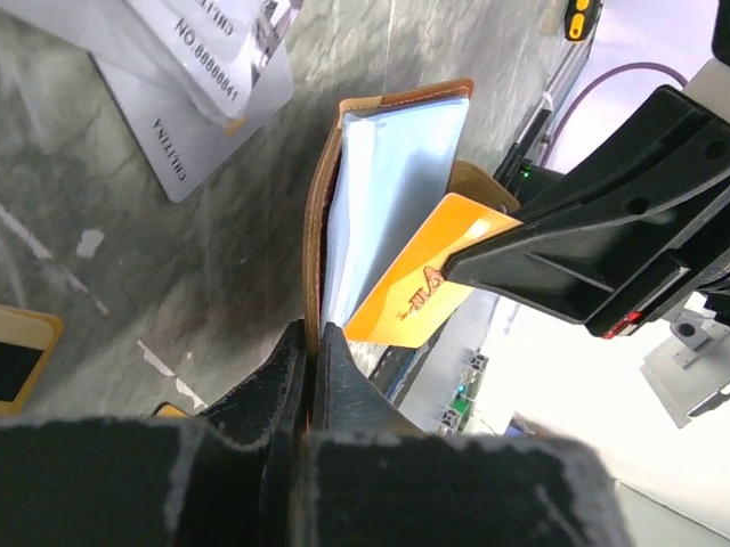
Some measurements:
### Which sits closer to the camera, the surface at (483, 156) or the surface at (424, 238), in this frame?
surface at (424, 238)

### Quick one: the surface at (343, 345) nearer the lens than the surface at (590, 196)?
yes

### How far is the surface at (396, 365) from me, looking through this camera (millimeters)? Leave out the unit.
411

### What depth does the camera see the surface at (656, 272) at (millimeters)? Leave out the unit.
222

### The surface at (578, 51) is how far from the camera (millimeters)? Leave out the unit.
591

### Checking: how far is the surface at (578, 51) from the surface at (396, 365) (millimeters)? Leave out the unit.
445

